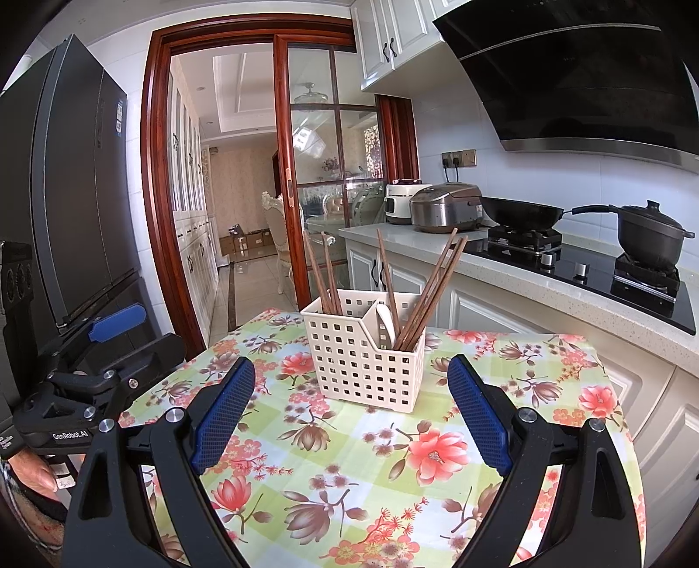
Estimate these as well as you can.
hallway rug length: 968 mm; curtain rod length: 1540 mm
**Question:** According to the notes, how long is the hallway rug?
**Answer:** The hallway rug is 968 mm long.

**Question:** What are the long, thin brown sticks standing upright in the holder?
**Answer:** They are chopsticks.

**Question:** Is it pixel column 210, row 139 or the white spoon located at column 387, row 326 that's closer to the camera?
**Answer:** the white spoon located at column 387, row 326

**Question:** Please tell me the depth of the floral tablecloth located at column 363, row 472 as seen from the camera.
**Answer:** 25.8 centimetres

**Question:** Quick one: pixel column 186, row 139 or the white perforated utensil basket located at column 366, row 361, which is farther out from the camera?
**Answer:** pixel column 186, row 139

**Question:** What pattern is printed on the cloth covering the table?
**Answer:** It has red, pink and brown flowers over a pale green and white checked background.

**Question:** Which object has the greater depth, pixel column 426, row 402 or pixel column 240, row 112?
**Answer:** pixel column 240, row 112

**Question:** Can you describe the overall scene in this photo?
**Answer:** A robot gripper reaches over a cloth-covered table in a kitchen, facing a white utensil holder with chopsticks in it. Behind the table are a counter with cooking appliances, a gas stove with pans and a dark range hood. A wooden-framed doorway on the left opens into another room.

